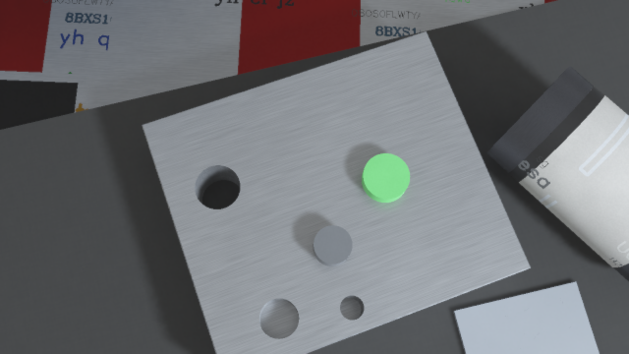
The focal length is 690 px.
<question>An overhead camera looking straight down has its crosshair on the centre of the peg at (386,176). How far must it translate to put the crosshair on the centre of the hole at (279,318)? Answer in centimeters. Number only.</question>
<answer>8.3</answer>
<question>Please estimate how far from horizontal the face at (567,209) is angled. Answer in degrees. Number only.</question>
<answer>78</answer>
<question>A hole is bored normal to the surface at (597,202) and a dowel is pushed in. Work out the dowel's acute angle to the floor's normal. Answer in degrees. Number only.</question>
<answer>48</answer>
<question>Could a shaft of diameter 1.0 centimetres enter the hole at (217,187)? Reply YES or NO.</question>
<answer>YES</answer>
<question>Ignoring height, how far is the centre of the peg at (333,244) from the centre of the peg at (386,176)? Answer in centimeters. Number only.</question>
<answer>4.2</answer>
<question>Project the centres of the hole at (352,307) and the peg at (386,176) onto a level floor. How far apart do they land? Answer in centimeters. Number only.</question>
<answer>6.4</answer>
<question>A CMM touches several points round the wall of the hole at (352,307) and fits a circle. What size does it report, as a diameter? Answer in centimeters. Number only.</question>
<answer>1.1</answer>
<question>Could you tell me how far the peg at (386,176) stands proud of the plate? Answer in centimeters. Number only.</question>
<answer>0.8</answer>
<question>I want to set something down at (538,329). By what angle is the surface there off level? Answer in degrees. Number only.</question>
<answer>0</answer>
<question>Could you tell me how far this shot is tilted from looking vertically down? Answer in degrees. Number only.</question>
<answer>15</answer>
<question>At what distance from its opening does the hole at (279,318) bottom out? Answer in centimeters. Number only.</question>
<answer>1.1</answer>
